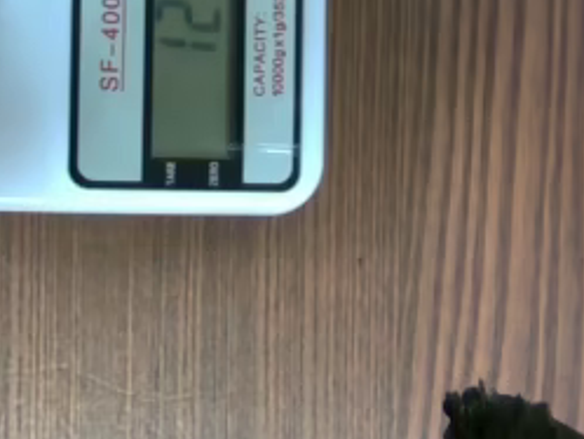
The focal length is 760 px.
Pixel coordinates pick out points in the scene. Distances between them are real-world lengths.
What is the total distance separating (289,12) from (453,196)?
67 millimetres

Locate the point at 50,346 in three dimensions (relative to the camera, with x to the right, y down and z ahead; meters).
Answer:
(-0.063, 0.033, 0.193)

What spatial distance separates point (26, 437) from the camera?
0.636 ft

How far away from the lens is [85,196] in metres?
0.17

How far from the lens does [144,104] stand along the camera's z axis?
0.571 ft

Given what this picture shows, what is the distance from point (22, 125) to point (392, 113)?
0.10 m

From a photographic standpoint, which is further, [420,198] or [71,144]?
[420,198]

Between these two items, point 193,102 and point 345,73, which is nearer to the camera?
point 193,102

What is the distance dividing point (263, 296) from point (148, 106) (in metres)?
0.06

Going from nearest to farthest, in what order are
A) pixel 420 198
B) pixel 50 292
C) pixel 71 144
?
pixel 71 144 → pixel 50 292 → pixel 420 198

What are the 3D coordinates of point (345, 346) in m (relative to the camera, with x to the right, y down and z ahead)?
(0.013, 0.033, 0.211)

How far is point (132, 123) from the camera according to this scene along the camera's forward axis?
174 mm

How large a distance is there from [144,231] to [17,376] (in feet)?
0.17

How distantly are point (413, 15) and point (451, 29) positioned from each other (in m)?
0.01

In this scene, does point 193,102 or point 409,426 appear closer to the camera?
point 193,102

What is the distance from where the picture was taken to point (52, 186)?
6.65 inches

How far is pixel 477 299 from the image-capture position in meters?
0.22

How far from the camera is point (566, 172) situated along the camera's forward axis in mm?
221

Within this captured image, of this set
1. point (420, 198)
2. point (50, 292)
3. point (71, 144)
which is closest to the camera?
point (71, 144)

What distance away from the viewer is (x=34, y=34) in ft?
0.54

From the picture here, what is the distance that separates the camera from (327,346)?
0.21 meters

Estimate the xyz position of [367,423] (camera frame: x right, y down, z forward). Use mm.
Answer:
(18, 53, 214)

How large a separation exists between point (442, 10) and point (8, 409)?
0.508 ft
